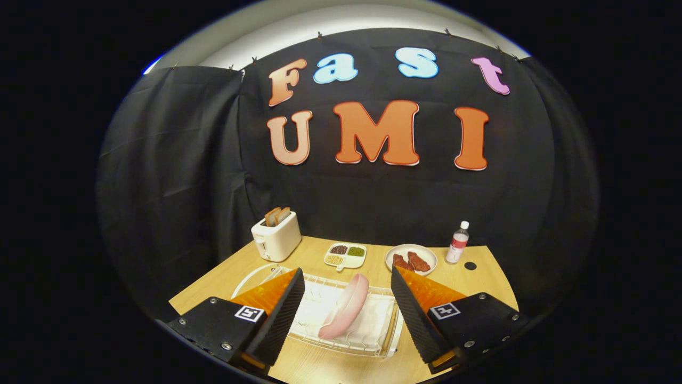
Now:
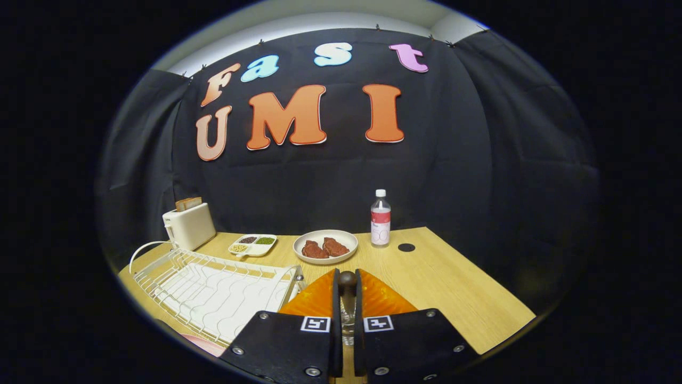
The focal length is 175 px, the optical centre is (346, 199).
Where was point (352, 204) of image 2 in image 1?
[432, 222]
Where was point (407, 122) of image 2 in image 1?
[490, 150]
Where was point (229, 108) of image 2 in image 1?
[309, 113]
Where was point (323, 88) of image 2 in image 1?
[415, 106]
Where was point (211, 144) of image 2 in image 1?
[290, 148]
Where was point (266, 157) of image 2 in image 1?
[354, 170]
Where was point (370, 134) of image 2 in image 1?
[458, 161]
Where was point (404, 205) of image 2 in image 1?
[475, 226]
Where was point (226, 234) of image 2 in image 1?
[311, 239]
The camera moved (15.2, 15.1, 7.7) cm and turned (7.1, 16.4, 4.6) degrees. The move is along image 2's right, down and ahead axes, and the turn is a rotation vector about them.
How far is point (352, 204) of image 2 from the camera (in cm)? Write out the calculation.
Same point in image 1: (432, 222)
Lens distortion: too large to triangulate
Depth by eye: about 65.0 cm
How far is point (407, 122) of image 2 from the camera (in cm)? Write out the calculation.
Same point in image 1: (490, 150)
Lens distortion: too large to triangulate
Depth by eye: about 57.7 cm
